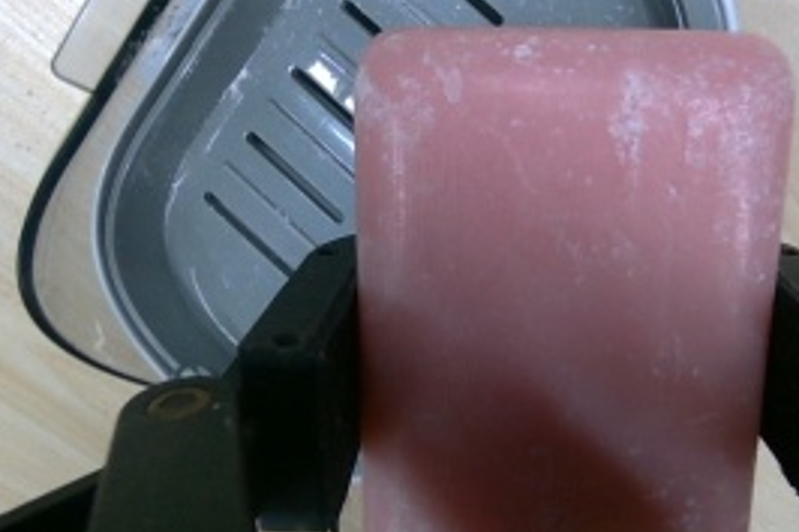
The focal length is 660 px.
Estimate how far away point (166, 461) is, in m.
0.059
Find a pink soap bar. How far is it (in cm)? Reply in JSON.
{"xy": [572, 151], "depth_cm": 7.3}
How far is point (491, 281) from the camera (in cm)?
7.7
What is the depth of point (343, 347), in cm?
7.9
